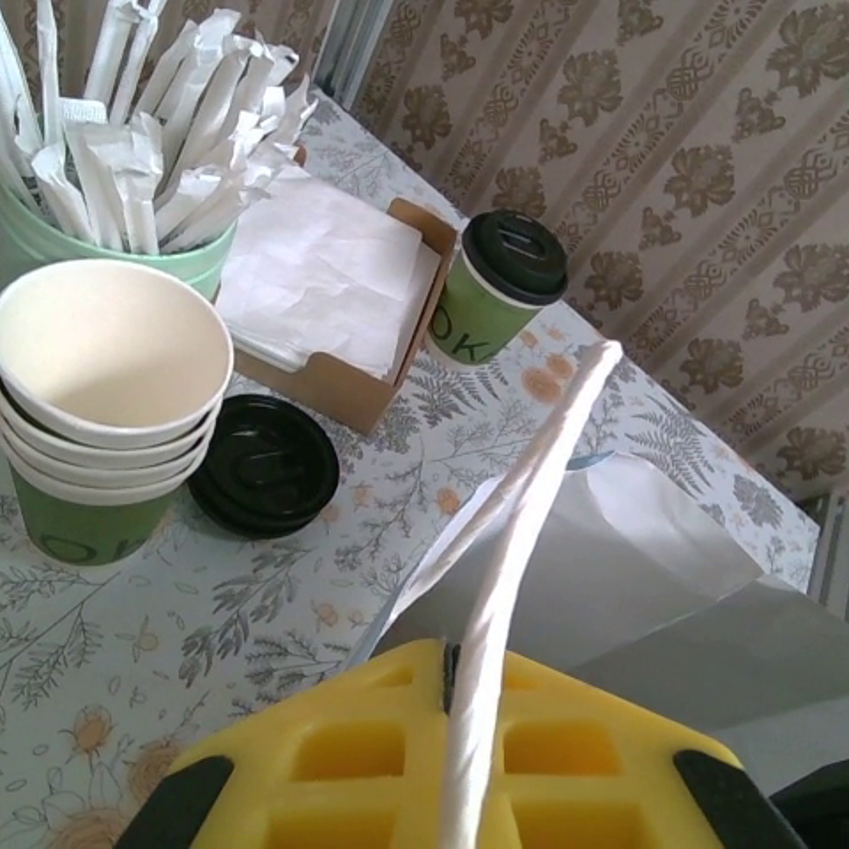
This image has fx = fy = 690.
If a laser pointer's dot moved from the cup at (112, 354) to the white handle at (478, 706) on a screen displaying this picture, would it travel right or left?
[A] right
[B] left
[A]
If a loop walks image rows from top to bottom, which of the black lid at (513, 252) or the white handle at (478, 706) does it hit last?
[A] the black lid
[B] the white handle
[B]
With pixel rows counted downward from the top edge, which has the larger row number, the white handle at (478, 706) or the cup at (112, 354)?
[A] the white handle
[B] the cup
[A]
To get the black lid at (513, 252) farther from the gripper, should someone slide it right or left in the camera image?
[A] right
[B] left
[A]
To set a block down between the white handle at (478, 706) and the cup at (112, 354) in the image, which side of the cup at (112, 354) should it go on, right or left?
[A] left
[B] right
[B]
